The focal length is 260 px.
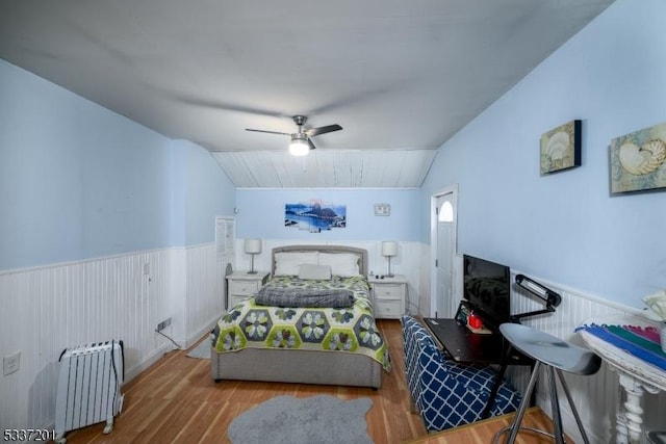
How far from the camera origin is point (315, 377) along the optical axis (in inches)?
100

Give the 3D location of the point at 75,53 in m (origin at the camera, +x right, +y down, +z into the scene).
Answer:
(-1.61, -1.06, 1.63)

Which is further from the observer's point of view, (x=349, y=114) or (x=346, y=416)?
(x=349, y=114)

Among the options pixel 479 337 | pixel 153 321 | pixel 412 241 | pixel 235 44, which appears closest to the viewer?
pixel 235 44

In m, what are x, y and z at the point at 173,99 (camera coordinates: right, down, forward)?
(-1.37, -1.05, 2.23)

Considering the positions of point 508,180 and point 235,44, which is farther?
point 508,180

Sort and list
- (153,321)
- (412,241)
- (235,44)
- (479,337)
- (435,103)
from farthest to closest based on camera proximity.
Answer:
(412,241) > (153,321) > (435,103) > (479,337) > (235,44)

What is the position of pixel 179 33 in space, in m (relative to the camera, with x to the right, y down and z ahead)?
(-0.85, -1.04, 1.44)

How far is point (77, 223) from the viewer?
7.14ft

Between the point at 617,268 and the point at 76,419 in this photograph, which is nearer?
the point at 617,268

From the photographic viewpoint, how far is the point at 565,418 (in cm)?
142

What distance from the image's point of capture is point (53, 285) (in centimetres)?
199

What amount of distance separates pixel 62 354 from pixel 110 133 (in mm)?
1932

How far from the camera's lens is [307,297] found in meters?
2.73

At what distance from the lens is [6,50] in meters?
1.61

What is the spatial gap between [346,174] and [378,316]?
241 cm

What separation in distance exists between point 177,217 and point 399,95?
2998 mm

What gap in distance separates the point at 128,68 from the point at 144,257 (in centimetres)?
197

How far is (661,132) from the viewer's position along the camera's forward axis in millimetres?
1003

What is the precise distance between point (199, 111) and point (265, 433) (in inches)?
111

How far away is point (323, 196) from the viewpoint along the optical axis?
4.77 meters

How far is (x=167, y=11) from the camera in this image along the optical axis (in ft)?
4.21

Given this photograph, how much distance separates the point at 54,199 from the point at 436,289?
4155 mm
